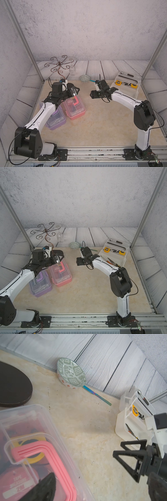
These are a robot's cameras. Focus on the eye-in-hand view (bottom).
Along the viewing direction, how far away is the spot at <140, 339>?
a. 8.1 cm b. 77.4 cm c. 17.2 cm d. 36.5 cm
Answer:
d
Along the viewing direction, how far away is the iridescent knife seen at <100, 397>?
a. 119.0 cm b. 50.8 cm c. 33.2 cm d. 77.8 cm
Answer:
b
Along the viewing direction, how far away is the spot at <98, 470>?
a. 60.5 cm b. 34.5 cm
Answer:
b
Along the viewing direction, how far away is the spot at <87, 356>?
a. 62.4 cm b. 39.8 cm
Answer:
b
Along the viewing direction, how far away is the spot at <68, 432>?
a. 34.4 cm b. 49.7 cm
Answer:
a
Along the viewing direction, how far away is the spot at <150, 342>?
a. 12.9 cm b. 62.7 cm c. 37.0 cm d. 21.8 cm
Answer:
c
